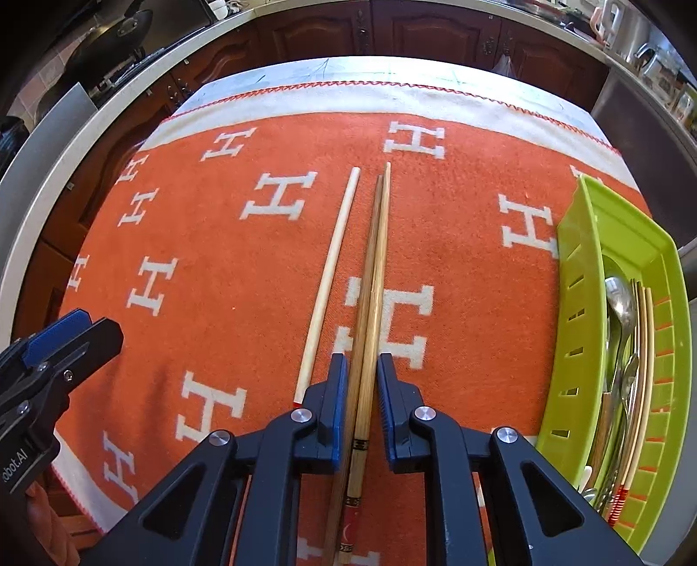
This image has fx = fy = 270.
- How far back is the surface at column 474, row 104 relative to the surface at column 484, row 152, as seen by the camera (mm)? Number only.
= 32
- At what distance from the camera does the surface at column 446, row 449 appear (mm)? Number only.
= 60
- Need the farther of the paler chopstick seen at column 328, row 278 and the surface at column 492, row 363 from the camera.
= paler chopstick seen at column 328, row 278
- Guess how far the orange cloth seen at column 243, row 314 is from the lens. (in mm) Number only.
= 152
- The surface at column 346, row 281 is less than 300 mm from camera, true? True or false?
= True.
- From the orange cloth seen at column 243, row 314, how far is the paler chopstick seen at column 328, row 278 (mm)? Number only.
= 57
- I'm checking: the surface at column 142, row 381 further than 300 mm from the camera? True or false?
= False.
